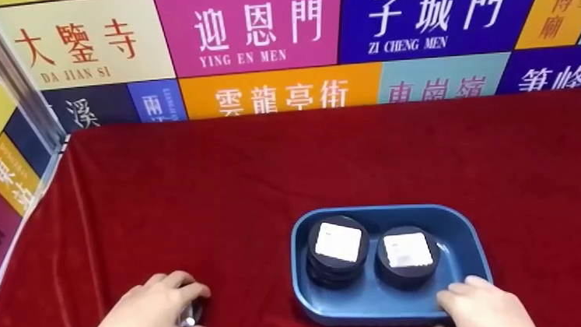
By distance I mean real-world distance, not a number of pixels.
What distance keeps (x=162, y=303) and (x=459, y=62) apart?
684mm

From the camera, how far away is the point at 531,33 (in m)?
0.782

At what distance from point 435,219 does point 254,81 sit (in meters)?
0.435

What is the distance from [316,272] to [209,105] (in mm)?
441

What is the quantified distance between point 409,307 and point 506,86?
1.738 feet

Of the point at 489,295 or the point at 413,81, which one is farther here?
the point at 413,81

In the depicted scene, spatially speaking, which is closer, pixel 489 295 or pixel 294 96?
pixel 489 295

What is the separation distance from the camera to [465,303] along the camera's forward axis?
1.534 ft

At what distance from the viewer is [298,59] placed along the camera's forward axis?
79.2 cm

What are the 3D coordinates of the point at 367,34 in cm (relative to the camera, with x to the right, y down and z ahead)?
(13.3, -22.3, 76.6)

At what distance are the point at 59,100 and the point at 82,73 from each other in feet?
0.299

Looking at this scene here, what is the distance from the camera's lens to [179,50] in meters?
0.766

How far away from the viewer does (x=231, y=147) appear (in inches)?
31.09

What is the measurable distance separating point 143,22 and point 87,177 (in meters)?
0.299

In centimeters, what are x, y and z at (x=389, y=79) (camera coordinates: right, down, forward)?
(18.8, -15.8, 83.7)

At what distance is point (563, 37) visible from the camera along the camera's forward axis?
79.2cm

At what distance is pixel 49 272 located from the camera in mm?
610

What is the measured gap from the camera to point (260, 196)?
701 millimetres

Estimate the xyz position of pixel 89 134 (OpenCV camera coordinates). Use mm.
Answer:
(-425, -61, 845)

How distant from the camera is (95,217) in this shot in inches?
26.72
